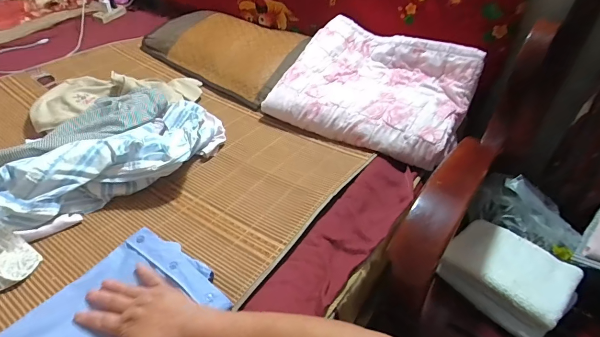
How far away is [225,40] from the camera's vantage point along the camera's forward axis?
1110mm

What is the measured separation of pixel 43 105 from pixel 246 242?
657mm

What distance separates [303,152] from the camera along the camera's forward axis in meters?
0.819

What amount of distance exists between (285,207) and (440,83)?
0.511 meters

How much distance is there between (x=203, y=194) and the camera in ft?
2.368

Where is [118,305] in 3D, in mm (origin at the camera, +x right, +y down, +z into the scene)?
(-246, 186, 490)

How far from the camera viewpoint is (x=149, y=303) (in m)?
0.482

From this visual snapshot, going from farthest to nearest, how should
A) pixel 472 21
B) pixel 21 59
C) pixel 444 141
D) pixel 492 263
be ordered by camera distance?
1. pixel 21 59
2. pixel 472 21
3. pixel 444 141
4. pixel 492 263

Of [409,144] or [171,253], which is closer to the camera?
[171,253]

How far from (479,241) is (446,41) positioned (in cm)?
48.0

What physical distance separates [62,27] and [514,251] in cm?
160.3

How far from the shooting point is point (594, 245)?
28.32 inches

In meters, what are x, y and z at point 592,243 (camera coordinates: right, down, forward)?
(0.579, 0.149, 0.726)

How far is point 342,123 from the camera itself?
838mm

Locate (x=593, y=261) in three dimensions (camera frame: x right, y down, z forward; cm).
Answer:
(55.8, 17.7, 69.7)

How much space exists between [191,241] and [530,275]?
588 mm

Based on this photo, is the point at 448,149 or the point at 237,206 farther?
the point at 448,149

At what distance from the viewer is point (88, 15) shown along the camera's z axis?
4.660ft

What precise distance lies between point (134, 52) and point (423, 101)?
0.926 metres

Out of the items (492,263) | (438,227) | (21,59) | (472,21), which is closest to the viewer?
(438,227)

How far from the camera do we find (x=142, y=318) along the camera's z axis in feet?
1.515

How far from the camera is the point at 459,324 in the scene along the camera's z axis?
66.9cm
